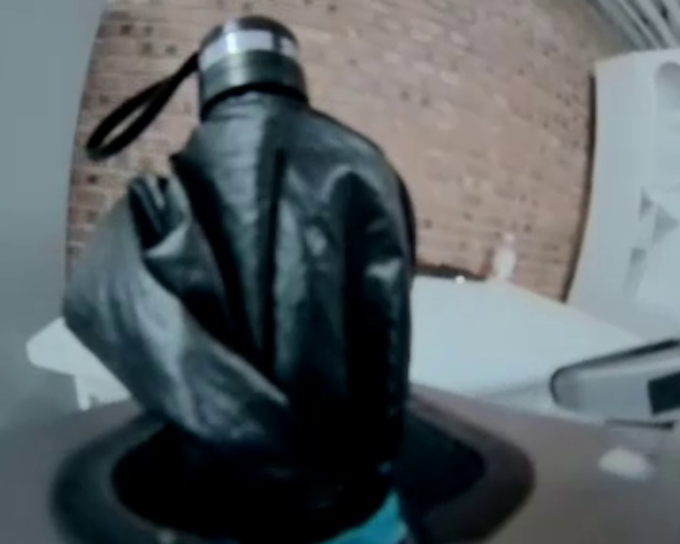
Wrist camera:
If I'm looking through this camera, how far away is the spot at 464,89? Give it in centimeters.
89.7 cm

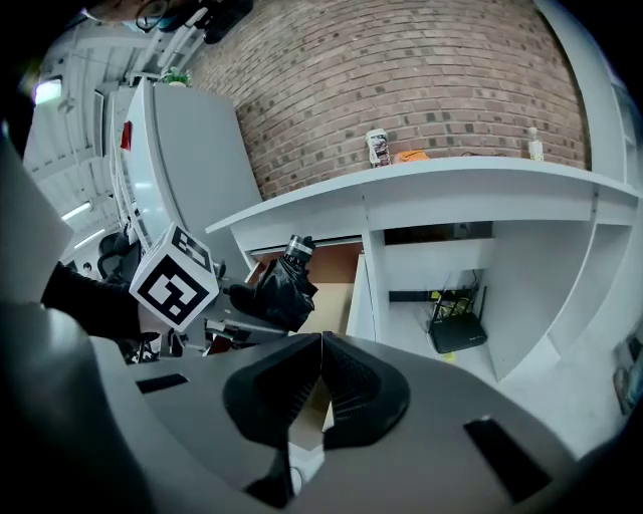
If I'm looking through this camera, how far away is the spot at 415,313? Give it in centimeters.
73.3 cm

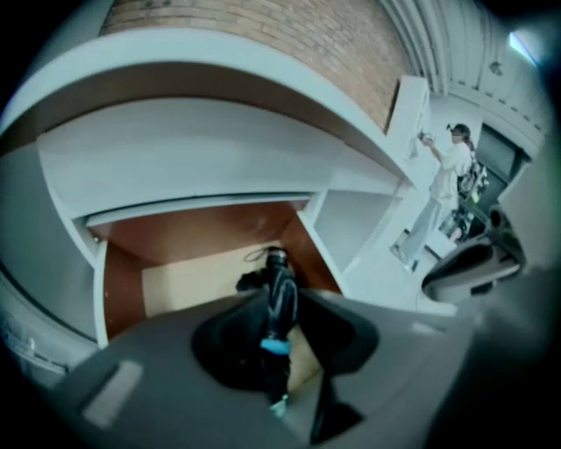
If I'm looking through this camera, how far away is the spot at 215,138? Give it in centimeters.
8.0 cm

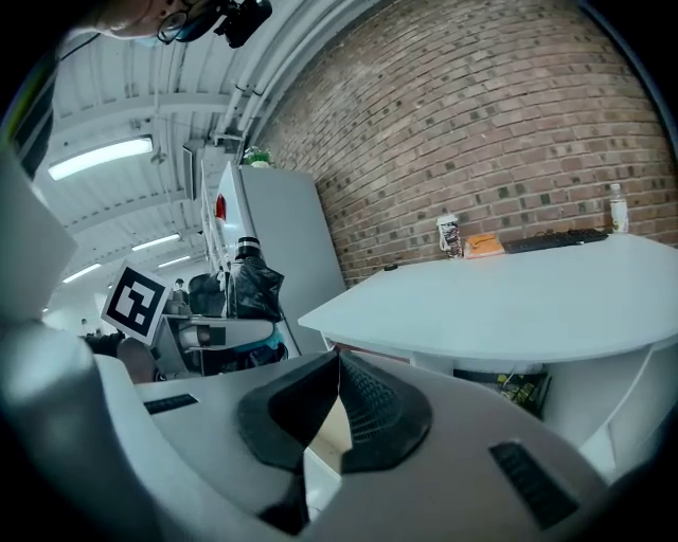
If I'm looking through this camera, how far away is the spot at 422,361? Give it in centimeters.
32.1 cm

